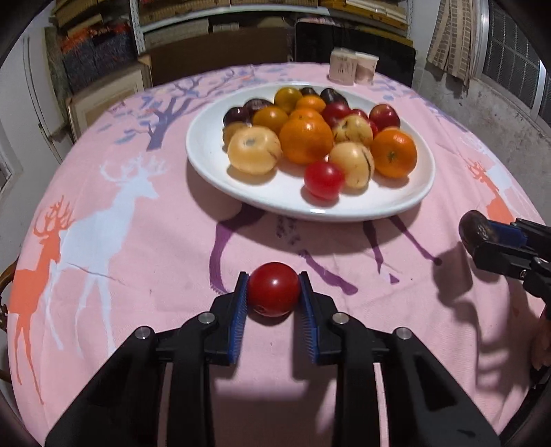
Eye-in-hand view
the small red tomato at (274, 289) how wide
Looks like 2.7 centimeters.
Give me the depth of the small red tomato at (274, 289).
The depth is 10.1 centimeters.
